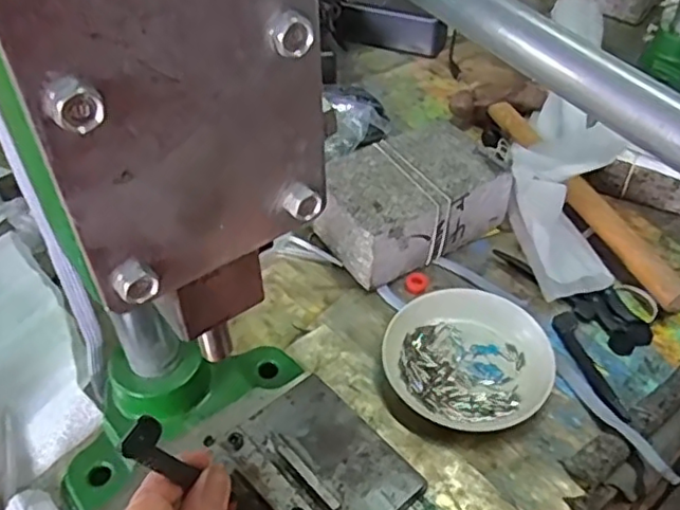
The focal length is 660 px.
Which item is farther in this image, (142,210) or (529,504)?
(529,504)

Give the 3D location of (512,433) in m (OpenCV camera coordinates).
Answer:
(0.115, 0.119, 0.433)

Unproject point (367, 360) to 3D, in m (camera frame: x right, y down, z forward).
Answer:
(0.020, 0.076, 0.473)

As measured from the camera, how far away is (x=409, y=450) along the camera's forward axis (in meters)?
0.428

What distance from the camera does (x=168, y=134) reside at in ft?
0.545

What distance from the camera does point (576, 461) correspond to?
1.355 ft

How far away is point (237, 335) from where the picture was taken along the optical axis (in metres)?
0.508

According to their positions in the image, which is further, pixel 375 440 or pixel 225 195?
pixel 375 440

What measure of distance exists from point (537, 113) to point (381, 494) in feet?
1.560

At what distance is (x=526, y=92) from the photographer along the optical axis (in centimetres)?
69.0

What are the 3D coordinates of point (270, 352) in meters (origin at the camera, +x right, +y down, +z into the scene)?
(-0.048, 0.068, 0.457)

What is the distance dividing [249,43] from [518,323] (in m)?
0.366

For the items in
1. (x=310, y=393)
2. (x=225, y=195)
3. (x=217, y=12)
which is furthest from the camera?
(x=310, y=393)

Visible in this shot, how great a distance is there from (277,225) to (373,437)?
8.35 inches

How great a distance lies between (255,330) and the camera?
0.510m

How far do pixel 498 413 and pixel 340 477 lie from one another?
135 millimetres

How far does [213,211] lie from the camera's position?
190 mm

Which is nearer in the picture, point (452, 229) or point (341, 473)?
point (341, 473)

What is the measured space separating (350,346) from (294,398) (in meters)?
0.091

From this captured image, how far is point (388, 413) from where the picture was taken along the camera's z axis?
445 millimetres

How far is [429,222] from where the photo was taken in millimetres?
514

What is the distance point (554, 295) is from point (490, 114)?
0.251 metres

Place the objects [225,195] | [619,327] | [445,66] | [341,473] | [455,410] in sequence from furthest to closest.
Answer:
[445,66], [619,327], [455,410], [341,473], [225,195]
